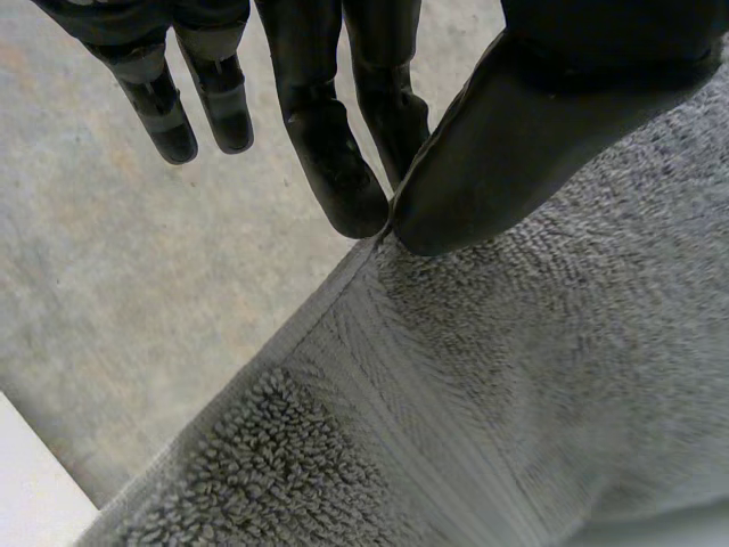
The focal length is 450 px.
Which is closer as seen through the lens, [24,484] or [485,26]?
[24,484]

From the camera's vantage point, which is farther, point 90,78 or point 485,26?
point 485,26

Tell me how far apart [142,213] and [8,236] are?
0.151 meters

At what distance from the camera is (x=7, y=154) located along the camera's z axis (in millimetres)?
523

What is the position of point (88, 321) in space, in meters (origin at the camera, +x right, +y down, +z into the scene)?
(-0.352, 0.057, 0.563)

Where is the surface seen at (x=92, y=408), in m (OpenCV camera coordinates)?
(-0.353, 0.170, 0.574)

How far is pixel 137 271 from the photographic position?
0.575 m

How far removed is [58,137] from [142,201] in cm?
11.7

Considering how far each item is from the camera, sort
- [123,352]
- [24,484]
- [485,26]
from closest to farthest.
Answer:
[24,484], [123,352], [485,26]

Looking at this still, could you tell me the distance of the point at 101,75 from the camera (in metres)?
0.544

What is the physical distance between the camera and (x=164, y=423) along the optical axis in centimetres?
60.2

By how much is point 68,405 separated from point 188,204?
0.298 m

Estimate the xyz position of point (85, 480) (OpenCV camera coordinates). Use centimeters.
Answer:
(-36.5, 26.5, 57.8)

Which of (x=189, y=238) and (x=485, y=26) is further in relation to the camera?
(x=485, y=26)

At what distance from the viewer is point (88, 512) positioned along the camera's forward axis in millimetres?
560

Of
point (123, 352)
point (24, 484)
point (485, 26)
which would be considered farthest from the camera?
point (485, 26)

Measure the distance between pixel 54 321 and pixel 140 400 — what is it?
145 mm

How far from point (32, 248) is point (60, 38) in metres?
0.255

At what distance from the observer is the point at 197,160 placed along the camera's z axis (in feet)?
1.919

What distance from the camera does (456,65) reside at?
68.1 cm

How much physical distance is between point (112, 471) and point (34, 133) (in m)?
0.436

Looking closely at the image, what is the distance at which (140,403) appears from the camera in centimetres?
59.0

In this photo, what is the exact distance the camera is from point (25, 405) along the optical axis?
0.551 m
